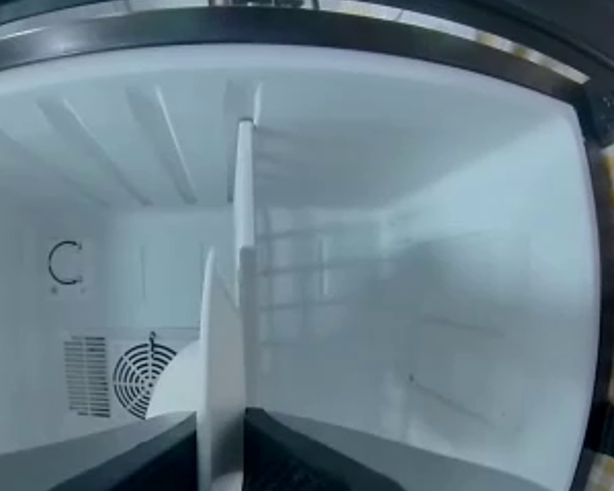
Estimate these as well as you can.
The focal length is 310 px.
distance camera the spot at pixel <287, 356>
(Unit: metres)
0.290 m.
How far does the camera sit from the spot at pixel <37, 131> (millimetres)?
103 mm.
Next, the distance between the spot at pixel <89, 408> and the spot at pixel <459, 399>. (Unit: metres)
0.332 m.
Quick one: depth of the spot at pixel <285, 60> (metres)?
0.102 m.
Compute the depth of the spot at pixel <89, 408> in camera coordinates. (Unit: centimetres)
23.2 cm.
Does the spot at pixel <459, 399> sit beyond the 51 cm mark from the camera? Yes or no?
No.
